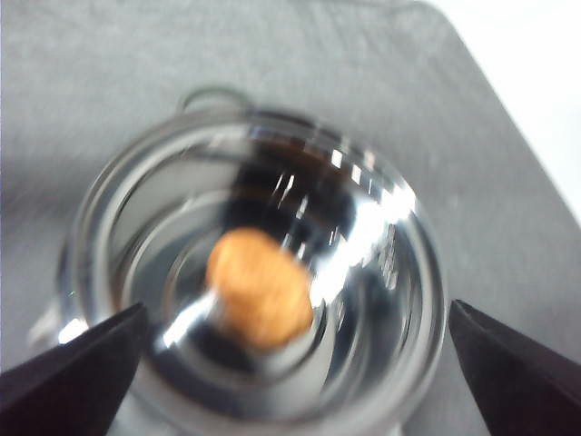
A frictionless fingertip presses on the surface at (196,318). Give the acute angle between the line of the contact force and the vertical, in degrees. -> 4 degrees
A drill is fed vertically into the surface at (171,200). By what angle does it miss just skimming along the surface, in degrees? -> 10 degrees
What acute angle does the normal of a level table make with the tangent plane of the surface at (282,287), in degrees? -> 77 degrees
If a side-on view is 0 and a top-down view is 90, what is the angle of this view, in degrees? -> 55 degrees
